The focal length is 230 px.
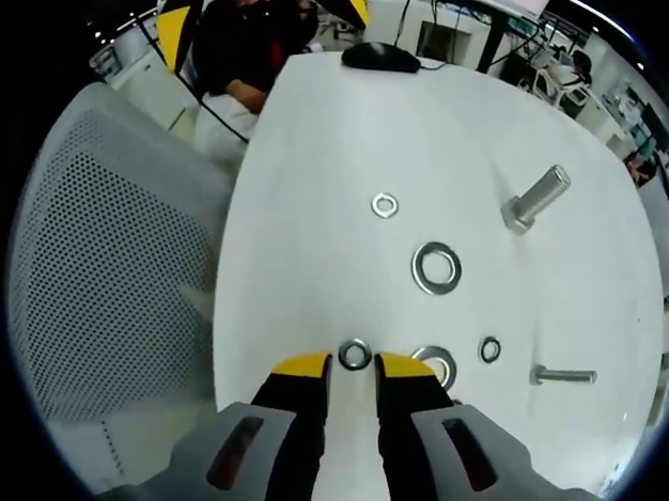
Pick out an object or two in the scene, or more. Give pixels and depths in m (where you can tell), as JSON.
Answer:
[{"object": "mesh chair", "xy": [98, 261]}, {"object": "large washer", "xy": [436, 265], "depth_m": 0.137}, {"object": "small washer", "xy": [384, 204], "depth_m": 0.154}]

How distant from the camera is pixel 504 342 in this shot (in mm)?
114

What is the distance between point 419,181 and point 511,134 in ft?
0.60

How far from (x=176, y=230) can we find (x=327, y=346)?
0.433ft

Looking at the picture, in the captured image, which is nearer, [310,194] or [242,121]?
[310,194]

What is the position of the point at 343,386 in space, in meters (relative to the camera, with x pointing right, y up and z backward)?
(0.005, -0.078, -0.114)

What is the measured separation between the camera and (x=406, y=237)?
14.5 centimetres

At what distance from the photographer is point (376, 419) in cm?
10.5

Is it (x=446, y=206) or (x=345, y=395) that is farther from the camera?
(x=446, y=206)

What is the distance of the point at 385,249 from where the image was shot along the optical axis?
143 mm

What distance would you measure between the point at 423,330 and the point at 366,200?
0.10 metres

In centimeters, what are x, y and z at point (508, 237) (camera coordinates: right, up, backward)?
(13.7, 1.1, -14.1)

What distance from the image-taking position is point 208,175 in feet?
0.51

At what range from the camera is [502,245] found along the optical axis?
139 mm

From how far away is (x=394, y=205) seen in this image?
0.15 meters

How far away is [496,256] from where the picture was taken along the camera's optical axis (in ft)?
0.45

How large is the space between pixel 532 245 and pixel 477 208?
2.51 inches

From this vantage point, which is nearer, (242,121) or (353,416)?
(353,416)
